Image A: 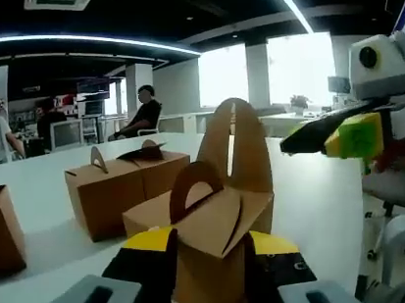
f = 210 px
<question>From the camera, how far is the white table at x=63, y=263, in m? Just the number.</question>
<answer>0.18</answer>
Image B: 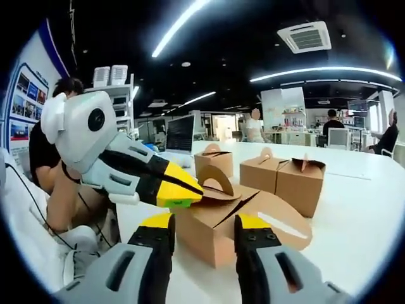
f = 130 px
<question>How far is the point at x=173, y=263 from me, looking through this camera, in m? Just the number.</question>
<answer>0.13</answer>
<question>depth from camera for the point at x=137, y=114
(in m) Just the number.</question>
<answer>5.37</answer>
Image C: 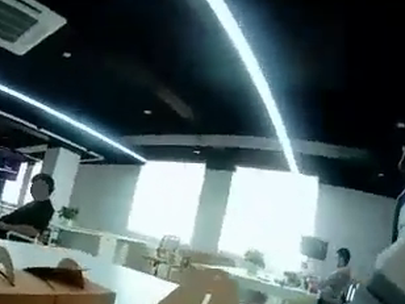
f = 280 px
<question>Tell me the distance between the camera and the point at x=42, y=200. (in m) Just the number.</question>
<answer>2.29</answer>
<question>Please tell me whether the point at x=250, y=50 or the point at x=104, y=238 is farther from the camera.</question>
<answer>point at x=104, y=238</answer>
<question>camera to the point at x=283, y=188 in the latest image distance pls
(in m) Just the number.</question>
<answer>4.57</answer>
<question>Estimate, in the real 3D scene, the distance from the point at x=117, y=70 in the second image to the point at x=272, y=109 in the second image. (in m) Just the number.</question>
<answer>4.98</answer>
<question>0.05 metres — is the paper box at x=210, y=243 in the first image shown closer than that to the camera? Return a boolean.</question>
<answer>False</answer>
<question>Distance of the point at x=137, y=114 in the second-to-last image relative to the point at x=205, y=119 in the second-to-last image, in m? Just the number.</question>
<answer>3.18</answer>
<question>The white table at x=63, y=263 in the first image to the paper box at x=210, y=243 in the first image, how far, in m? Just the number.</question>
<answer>0.20</answer>
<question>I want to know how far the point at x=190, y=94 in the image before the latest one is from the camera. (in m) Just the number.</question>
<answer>4.95</answer>
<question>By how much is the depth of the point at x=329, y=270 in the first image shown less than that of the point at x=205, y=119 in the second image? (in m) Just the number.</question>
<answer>5.18</answer>
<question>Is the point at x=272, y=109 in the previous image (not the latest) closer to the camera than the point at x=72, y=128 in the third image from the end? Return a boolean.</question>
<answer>False</answer>
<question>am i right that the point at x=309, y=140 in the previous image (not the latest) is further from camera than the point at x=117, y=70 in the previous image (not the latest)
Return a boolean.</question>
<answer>True</answer>
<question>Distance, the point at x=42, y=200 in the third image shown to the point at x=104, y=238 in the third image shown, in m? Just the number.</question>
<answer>1.64</answer>
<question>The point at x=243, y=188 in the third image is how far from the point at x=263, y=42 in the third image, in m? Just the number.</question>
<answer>2.94</answer>
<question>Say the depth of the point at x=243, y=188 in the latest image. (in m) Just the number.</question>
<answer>4.77</answer>
